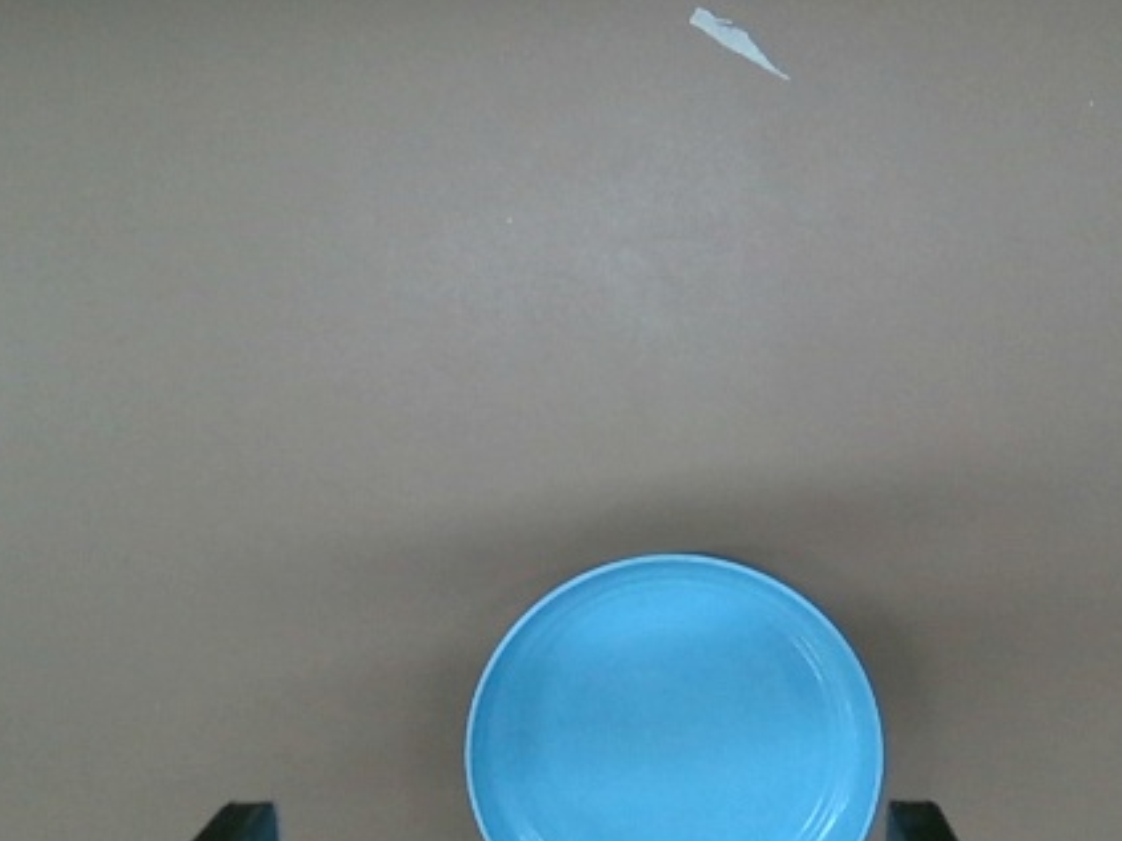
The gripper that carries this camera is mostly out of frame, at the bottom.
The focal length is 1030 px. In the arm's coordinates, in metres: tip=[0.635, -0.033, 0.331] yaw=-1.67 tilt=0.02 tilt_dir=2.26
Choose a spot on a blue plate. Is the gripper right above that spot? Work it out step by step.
Blue plate: pixel (675, 736)
Spot straight below the gripper: (640, 493)
Offset right in the picture ≈ 0.015 m
Offset up in the picture ≈ -0.119 m
Picture right, in the arm's axes = (cos(yaw), sin(yaw)) = (cos(-1.67), sin(-1.67)) = (-0.099, -0.995)
Picture up, in the arm's axes = (-sin(yaw), cos(yaw)) = (0.995, -0.099)
Move = offset right × picture right + offset up × picture up = 0.015 × (-0.099, -0.995) + (-0.119) × (0.995, -0.099) = (-0.120, -0.003) m
Target = tip + move = (0.635, -0.033) + (-0.120, -0.003) = (0.515, -0.036) m
Distance to move = √((-0.120)² + (-0.003)²) = 0.120 m
Lined up (within 0.02 m)? 0.120 ≥ 0.02, so no
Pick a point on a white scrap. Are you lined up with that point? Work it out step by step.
White scrap: pixel (728, 33)
Spot straight below the gripper: (640, 493)
Offset right in the picture ≈ 0.045 m
Offset up in the picture ≈ 0.216 m
Picture right, in the arm's axes = (cos(yaw), sin(yaw)) = (cos(-1.67), sin(-1.67)) = (-0.099, -0.995)
Picture up, in the arm's axes = (-sin(yaw), cos(yaw)) = (0.995, -0.099)
Move = offset right × picture right + offset up × picture up = 0.045 × (-0.099, -0.995) + 0.216 × (0.995, -0.099) = (0.210, -0.066) m
Target = tip + move = (0.635, -0.033) + (0.210, -0.066) = (0.845, -0.099) m
Distance to move = √(0.210² + (-0.066)²) = 0.220 m
Lined up (within 0.02 m)? 0.220 ≥ 0.02, so no
